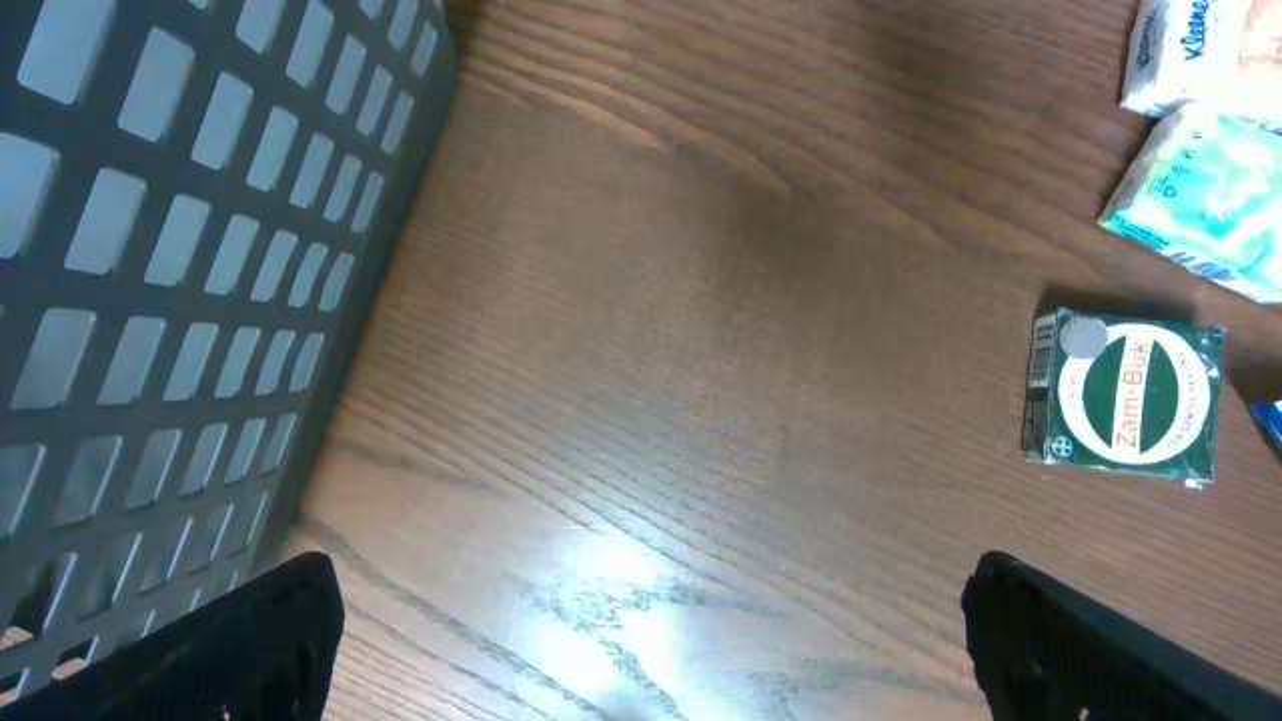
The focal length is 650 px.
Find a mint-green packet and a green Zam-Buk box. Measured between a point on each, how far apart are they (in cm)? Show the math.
Mint-green packet: at (1194, 203), depth: about 25.2 cm
Green Zam-Buk box: at (1124, 371), depth: about 25.6 cm
Offset across the image: about 7.1 cm
Depth offset = 25.6 - 25.2 = 0.4 cm
Total distance = sqrt(offset across the image^2 + depth offset^2) = sqrt(7.1^2 + 0.4^2) = 7.1 cm
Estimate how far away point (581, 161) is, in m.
0.316
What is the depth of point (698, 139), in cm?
30.9
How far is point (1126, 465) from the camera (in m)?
0.254
